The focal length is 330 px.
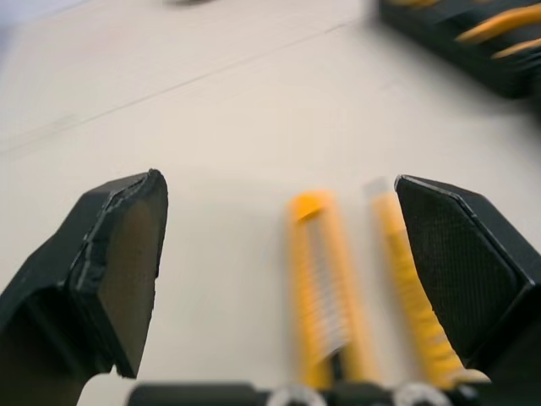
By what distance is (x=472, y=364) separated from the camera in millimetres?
66

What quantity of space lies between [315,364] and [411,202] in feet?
0.333

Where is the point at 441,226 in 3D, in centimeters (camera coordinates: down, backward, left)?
(0.5, -7.6, -4.0)

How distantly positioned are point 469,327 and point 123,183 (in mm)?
82

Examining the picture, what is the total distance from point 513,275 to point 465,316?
0.050 ft

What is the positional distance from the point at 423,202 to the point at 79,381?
86 mm

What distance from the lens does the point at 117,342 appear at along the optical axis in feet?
0.202

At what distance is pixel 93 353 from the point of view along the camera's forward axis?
6.2cm

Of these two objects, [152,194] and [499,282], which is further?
[152,194]

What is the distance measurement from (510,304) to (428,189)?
0.109 ft

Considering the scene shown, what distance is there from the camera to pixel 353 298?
0.173m

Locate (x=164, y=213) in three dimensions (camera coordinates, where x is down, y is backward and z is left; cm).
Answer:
(0.3, -9.4, 3.0)

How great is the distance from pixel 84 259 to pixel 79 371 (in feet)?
0.075

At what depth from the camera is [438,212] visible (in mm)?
77

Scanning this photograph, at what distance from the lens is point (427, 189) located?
0.273 feet

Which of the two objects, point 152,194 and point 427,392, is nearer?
point 427,392

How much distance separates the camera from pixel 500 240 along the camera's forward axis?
61 millimetres

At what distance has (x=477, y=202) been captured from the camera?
0.070 meters

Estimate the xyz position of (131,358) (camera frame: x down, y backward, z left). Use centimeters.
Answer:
(3.1, -6.6, 2.8)

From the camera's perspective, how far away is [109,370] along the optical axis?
0.065 m
